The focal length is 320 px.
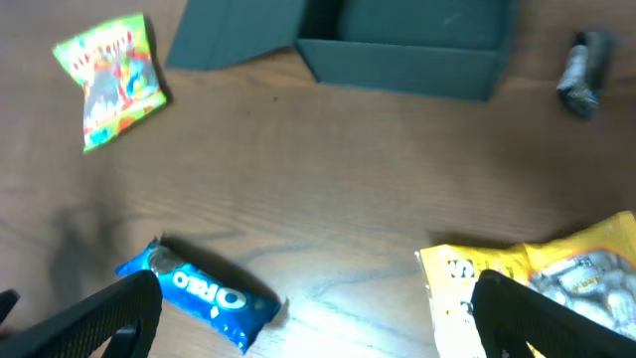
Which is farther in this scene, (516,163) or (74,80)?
(74,80)

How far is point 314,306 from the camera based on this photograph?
1.058 ft

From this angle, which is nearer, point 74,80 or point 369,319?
point 369,319

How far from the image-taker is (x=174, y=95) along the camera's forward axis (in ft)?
1.44

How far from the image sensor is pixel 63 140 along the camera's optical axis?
48.9 centimetres

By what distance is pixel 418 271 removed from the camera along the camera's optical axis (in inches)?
11.80

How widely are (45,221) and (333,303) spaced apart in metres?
0.44

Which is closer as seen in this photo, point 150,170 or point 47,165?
point 150,170

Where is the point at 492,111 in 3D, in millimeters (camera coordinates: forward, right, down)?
(310, 171, -63)

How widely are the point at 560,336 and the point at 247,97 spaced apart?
0.39 meters

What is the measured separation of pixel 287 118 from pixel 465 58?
196 millimetres

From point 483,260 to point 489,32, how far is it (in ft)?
0.75

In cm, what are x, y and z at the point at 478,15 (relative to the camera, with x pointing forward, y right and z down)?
(33.3, 17.0, -16.9)

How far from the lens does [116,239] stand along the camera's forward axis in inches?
16.44

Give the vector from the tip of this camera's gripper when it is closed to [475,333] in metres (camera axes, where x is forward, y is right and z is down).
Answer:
(0.156, 0.126, 0.088)

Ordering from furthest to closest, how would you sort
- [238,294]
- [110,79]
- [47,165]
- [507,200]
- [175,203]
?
[47,165] > [110,79] > [175,203] > [238,294] > [507,200]

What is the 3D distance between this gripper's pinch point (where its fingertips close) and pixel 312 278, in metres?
0.24

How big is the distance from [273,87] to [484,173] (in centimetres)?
25.2

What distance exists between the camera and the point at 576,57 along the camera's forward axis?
28.4 cm

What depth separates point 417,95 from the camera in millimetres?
336

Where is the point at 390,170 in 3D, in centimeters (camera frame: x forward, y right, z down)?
(32.8, 7.6, -0.7)

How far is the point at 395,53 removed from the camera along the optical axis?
27.7 centimetres

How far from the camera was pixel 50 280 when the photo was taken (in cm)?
43.8

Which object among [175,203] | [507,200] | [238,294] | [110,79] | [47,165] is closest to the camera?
[507,200]

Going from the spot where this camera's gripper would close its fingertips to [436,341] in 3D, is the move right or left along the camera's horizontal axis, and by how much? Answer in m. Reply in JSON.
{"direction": "right", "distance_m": 0.100}

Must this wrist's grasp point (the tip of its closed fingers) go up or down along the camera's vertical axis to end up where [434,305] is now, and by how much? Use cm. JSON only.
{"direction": "down", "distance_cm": 7.1}

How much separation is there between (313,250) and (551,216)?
0.716 ft
